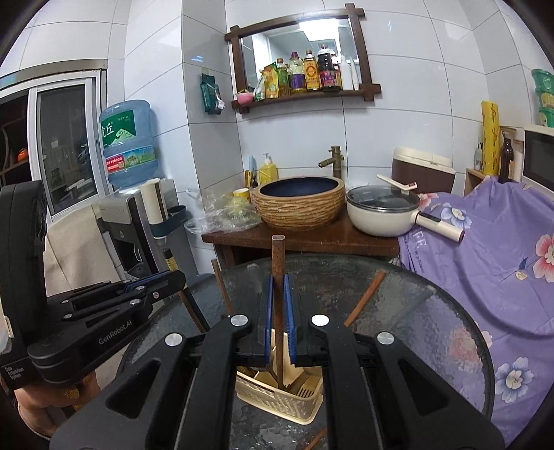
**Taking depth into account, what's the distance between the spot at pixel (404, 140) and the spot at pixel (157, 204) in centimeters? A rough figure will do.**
115 cm

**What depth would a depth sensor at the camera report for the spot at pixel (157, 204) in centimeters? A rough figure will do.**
74 cm

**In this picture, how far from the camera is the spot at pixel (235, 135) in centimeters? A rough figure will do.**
112 cm

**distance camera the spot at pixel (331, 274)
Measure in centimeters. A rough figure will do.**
56 cm

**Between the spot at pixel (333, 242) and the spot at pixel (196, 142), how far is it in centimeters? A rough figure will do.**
70 cm

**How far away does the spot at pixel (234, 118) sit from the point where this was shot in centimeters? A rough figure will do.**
108 cm

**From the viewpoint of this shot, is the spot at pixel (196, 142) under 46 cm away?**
Nope

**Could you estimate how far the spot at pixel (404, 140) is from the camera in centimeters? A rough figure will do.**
86 cm

